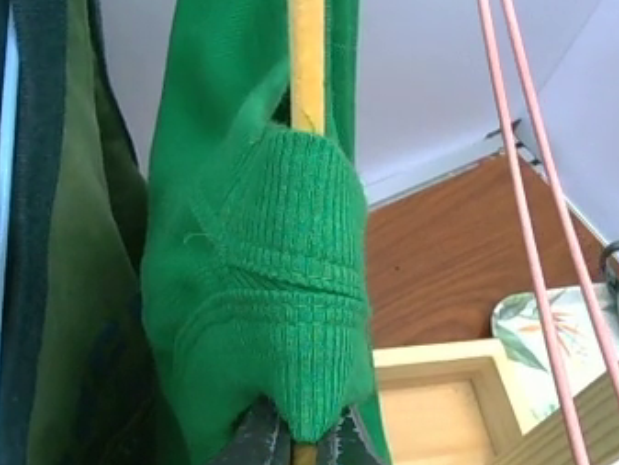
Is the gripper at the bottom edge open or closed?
Partly open, with fabric between its fingers.
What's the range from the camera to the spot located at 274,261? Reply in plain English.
From where the picture was taken, the spot located at 274,261 is about 0.120 m away.
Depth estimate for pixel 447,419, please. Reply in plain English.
The z-distance from the camera to pixel 447,419 is 0.590 m.
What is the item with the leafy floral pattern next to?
It is next to a pale wooden tray or frame.
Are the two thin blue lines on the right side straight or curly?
They're straight, but pink, not blue.
